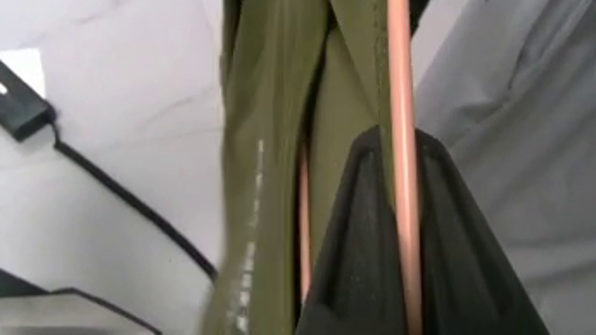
How far is pixel [7, 216] from where the picture was taken in feet? Answer in a sentence. Answer: The camera sees pixel [7, 216] at a depth of 3.7 ft.
Find the real distance, not the image one, between pixel [59, 144] and pixel [173, 102]. Measure in feet. Answer in a sentence. Answer: As the crow flies, pixel [59, 144] to pixel [173, 102] is 0.9 ft.
Which is closer to the camera if you compare pixel [591, 120] and pixel [52, 90]? Answer in a sentence. Answer: Looking at pixel [591, 120] and pixel [52, 90], what sits nearer the lens is pixel [591, 120].
From this vantage point, how far off is pixel [173, 102] in feet? Answer in a sentence. Answer: From where the picture was taken, pixel [173, 102] is about 4.4 ft away.
